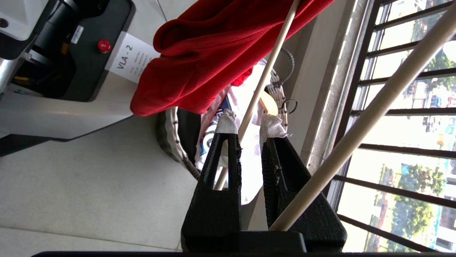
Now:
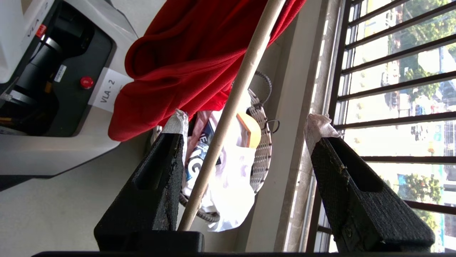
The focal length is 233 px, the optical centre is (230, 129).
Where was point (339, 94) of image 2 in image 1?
[361, 78]
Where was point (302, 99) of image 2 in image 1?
[322, 80]
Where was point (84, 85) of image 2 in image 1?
[101, 48]
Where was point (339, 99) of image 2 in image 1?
[360, 83]
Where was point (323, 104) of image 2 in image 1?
[343, 87]
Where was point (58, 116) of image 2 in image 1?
[75, 79]
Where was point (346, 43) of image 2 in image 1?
[376, 23]
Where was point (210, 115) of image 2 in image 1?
[228, 90]
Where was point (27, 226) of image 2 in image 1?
[44, 185]
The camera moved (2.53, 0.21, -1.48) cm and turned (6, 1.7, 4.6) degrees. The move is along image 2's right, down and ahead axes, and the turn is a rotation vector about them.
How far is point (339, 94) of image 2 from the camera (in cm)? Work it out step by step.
In image 1: (361, 78)
Lens distortion: small
Without the rotation = (361, 78) rotated by (-6, -1.7, -4.6) degrees = (346, 94)
Parallax in x = 346 - 339 = 7 px, too small to triangulate
Estimated depth ~ 97.8 cm
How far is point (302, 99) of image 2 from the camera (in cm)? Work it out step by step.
In image 1: (322, 80)
Lens distortion: small
Without the rotation = (322, 80) rotated by (-6, -1.7, -4.6) degrees = (309, 99)
Parallax in x = 309 - 302 = 7 px, too small to triangulate
Estimated depth ~ 101.3 cm
